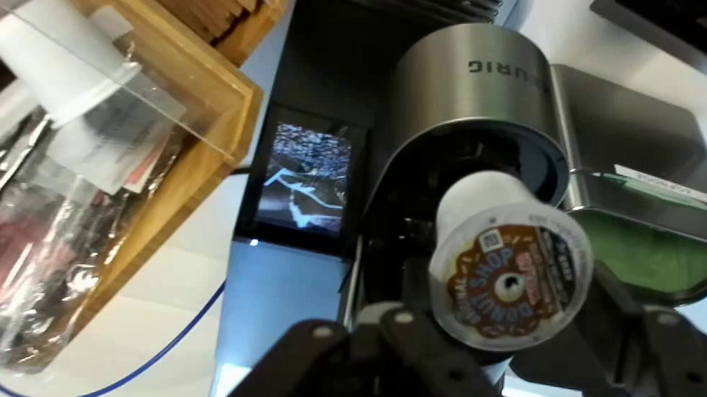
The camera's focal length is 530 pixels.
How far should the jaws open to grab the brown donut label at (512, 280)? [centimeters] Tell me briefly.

To grasp the brown donut label at (512, 280), the gripper must open about 3.9 centimeters.

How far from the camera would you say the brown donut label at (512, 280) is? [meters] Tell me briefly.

Measured from the camera, the brown donut label at (512, 280) is 0.160 meters away.

